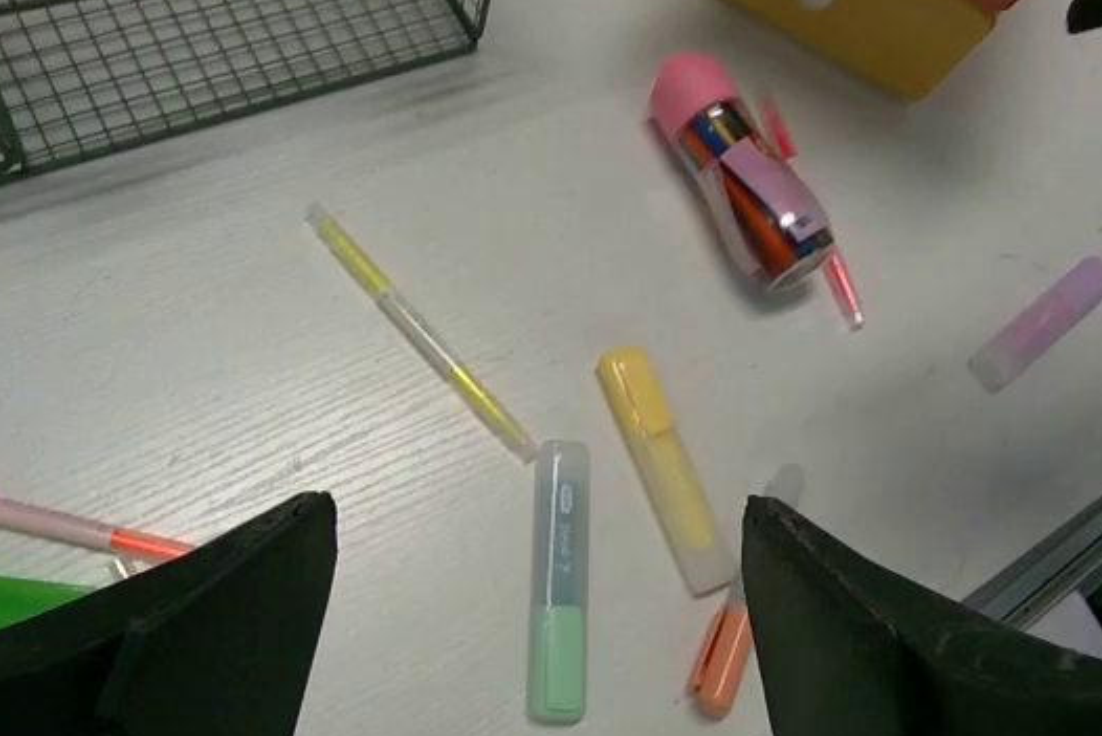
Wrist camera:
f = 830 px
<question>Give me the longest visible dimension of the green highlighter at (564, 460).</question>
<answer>Somewhere around 0.118 m.</answer>
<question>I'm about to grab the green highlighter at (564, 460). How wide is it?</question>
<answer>About 0.022 m, judging by the image.</answer>
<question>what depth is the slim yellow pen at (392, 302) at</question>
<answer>Close to 0.375 m.</answer>
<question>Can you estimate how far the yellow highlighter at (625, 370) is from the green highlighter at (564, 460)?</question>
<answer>Straight line: 0.053 m.</answer>
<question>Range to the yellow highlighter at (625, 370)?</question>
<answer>0.383 m.</answer>
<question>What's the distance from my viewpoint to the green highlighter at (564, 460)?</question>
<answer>Around 0.366 m.</answer>
